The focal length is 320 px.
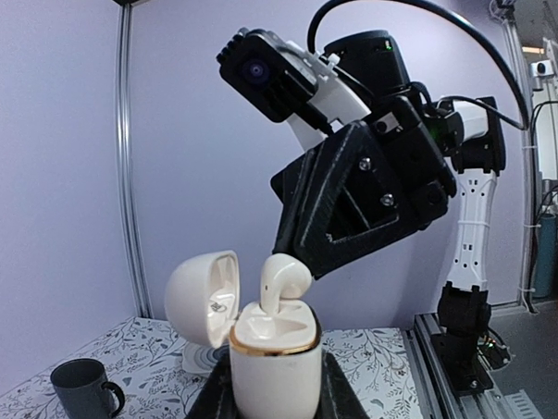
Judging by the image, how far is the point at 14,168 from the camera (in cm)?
46.4

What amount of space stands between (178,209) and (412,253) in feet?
1.91

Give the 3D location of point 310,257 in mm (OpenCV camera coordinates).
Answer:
(12, 18, 114)

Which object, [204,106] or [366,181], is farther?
[204,106]

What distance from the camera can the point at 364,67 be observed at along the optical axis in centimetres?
21.4

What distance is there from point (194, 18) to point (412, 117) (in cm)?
79.1

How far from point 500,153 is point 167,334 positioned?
2.555 feet

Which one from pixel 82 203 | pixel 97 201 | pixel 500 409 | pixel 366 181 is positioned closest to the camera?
pixel 366 181

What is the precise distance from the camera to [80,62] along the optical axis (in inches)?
24.45

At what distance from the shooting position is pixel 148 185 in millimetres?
798

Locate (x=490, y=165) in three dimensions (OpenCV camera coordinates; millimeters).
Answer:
(327, -68, 410)

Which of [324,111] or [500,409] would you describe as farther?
[500,409]

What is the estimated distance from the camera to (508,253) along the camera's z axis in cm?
61.5

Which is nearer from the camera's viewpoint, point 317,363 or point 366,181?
point 317,363

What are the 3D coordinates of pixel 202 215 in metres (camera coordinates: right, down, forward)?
(-0.191, 0.016, 0.769)

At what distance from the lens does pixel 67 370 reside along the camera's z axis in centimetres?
37.6

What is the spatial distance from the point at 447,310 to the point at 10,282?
0.78m

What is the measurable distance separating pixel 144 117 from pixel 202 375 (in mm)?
655

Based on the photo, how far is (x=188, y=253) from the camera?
0.79 meters

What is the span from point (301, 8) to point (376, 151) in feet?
2.25

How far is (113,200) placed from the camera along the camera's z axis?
767 millimetres

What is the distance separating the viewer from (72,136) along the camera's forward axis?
0.62m

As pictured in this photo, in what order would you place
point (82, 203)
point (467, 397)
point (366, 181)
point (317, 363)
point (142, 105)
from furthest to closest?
1. point (142, 105)
2. point (82, 203)
3. point (467, 397)
4. point (366, 181)
5. point (317, 363)
